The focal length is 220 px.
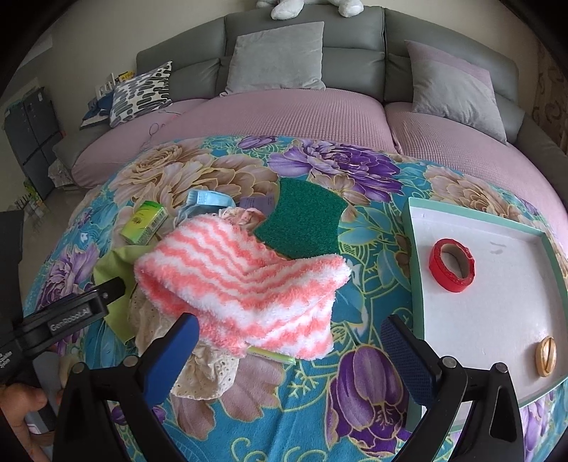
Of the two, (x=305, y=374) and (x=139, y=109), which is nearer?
(x=305, y=374)

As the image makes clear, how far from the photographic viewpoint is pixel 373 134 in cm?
40.7

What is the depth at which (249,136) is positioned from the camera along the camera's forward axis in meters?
0.40

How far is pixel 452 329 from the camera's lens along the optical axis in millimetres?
150

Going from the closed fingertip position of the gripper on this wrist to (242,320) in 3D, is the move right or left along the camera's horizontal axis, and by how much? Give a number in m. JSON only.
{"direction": "left", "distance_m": 0.025}

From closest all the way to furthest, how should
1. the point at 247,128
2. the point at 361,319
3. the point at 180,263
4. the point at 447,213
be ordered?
the point at 180,263 → the point at 361,319 → the point at 447,213 → the point at 247,128

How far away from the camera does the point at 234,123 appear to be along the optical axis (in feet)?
1.49

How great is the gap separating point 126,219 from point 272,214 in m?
0.25

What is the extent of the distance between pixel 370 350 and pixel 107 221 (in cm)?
40.9

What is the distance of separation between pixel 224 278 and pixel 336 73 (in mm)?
905

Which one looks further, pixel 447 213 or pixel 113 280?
pixel 447 213

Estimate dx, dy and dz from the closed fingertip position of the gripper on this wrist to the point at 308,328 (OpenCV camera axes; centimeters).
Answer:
(1.3, 1.7, 1.3)

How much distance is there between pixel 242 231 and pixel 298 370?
0.12 meters

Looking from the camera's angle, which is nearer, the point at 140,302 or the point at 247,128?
the point at 140,302

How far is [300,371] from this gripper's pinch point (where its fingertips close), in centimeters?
6.2

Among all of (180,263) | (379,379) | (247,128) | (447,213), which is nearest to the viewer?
(180,263)

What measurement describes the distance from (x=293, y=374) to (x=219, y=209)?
6.47 inches

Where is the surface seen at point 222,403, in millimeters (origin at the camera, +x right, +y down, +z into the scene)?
(-51, 119, 136)

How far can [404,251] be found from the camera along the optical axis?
20.8 cm

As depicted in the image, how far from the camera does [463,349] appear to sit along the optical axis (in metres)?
0.14

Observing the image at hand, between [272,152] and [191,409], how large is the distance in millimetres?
360

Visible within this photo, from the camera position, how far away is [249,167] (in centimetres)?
31.5

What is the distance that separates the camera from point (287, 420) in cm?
12.8

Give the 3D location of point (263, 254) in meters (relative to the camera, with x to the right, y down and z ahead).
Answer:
(-0.019, 0.003, 0.168)

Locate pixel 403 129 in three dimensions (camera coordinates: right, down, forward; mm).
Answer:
(306, -321, 456)

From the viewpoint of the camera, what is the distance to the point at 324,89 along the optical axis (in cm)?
61.1

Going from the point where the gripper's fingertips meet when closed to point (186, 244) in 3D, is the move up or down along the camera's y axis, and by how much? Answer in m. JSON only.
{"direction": "up", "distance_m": 0.040}
